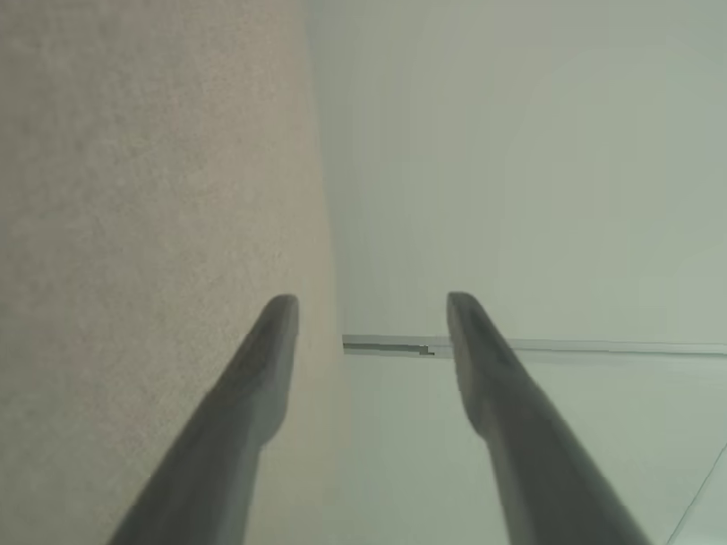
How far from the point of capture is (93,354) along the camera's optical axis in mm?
161

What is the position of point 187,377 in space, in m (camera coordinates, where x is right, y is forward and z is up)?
(-0.083, 0.215, -0.049)

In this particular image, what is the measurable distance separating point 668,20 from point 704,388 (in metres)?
0.570

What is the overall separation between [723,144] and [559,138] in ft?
0.675

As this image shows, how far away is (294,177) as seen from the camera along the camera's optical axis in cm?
34.0

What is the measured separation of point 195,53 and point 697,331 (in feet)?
2.519

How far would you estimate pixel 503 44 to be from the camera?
51.0 centimetres

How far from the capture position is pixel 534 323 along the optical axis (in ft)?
2.284

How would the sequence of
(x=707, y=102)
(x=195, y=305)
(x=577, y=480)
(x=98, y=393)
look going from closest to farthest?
(x=577, y=480) < (x=98, y=393) < (x=195, y=305) < (x=707, y=102)

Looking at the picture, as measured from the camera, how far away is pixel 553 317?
0.685m

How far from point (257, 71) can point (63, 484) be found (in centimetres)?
22.6

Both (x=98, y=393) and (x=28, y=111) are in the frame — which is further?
(x=98, y=393)

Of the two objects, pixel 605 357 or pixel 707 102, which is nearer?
pixel 707 102

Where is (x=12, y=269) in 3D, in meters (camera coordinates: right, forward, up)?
(-0.101, 0.129, 0.001)

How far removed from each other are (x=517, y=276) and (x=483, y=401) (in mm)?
613

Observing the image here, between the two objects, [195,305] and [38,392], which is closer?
[38,392]

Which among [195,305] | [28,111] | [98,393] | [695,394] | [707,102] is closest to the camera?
[28,111]

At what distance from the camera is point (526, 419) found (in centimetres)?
7.8

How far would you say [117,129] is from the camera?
0.159 meters

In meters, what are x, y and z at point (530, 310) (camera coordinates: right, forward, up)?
(0.260, 0.689, -0.061)

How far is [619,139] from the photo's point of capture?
0.546 meters

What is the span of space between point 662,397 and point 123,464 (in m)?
0.822

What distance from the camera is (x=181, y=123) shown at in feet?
0.630
